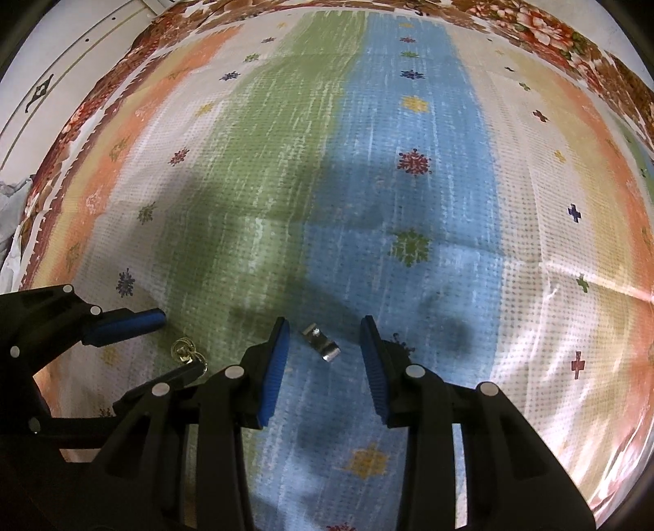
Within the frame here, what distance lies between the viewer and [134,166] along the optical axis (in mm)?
182

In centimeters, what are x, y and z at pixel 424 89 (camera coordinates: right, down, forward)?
(8.5, -15.1, 16.6)

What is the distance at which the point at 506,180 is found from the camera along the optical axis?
0.133 meters

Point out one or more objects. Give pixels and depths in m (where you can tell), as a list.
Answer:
- striped cloth (531, 204): 0.125 m
- small silver ring (321, 342)
- white panel (61, 61)

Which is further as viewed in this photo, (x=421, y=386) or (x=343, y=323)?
(x=343, y=323)

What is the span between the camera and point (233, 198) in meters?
0.151

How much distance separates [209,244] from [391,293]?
111 millimetres

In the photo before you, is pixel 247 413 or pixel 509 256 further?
pixel 509 256

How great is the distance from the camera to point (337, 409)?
0.358ft

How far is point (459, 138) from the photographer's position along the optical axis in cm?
14.6

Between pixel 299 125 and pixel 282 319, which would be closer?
pixel 282 319

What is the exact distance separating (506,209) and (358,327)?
119mm

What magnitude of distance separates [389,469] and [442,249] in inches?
4.78

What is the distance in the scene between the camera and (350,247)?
0.433ft

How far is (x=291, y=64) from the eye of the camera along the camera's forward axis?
19.8 cm

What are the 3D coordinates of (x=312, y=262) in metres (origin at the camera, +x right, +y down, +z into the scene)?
(-0.007, -0.001, 0.132)

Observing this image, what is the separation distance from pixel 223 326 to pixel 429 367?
111 mm

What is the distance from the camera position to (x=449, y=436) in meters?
0.048
